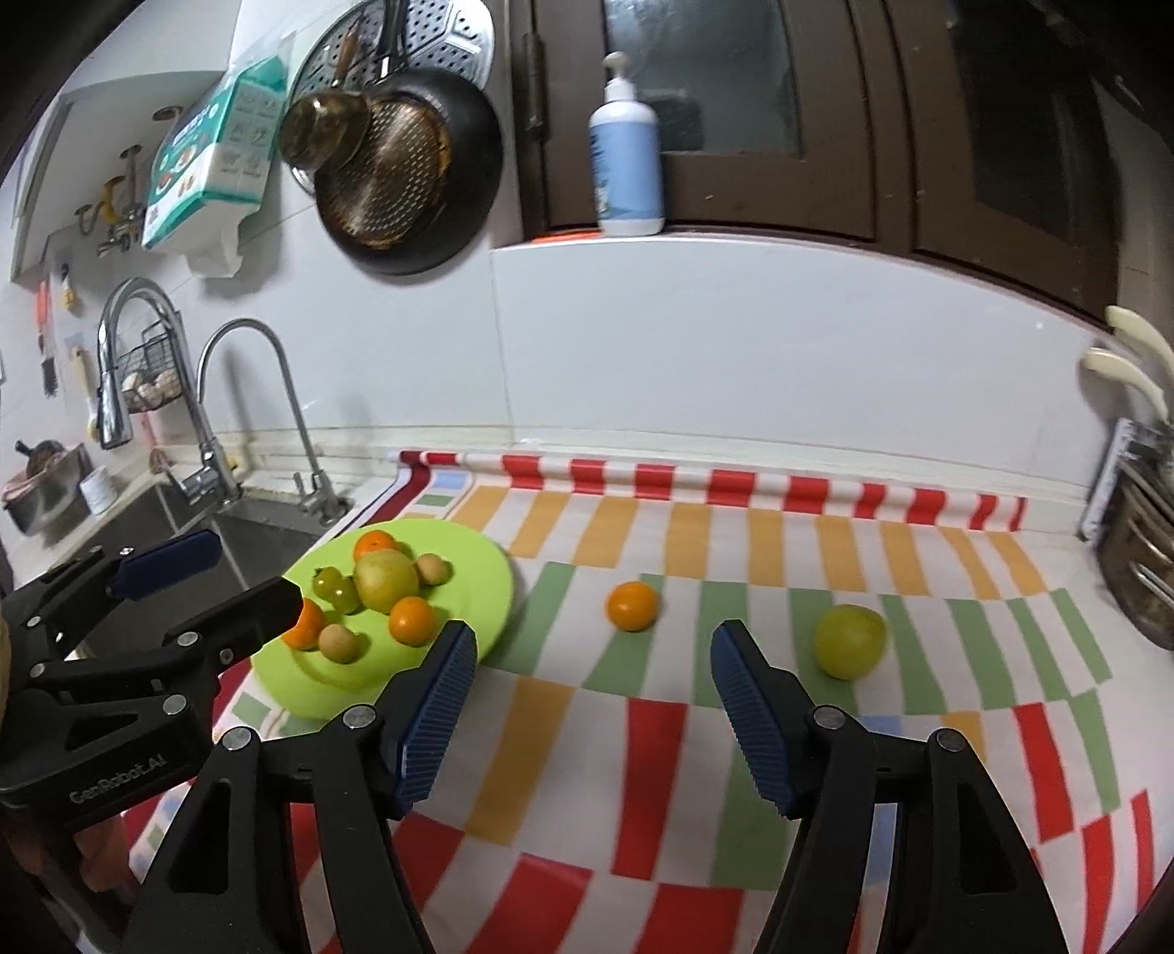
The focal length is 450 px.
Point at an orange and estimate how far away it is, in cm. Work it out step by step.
Position in the image: (633, 604)
Opposite edges: (606, 606), (659, 606)
Span in the image = 659 - 606 = 53 px
Physical span ≈ 3.6 cm
Distance from the camera = focal length × physical span / span in the image = 450 × 3.6 / 53 = 30.6 cm
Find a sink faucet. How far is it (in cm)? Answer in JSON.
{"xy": [320, 501], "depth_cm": 46.0}
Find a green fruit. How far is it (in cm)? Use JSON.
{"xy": [850, 634], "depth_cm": 23.4}
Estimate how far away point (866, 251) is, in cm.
32.2
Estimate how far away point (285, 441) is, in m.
0.57
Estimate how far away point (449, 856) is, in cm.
17.1
